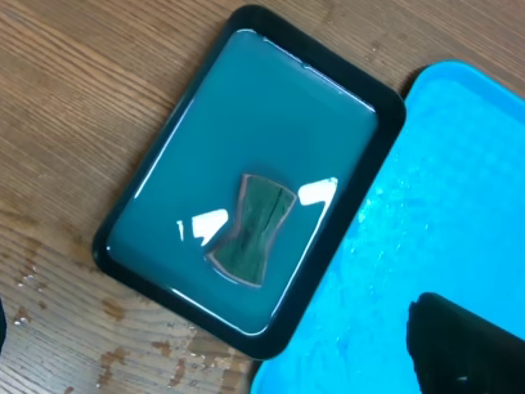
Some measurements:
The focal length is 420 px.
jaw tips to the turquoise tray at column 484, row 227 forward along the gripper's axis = 11.0 in.
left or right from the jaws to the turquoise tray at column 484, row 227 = Right.
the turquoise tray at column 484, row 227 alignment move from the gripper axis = Right: 11.1 in / down: 6.8 in.
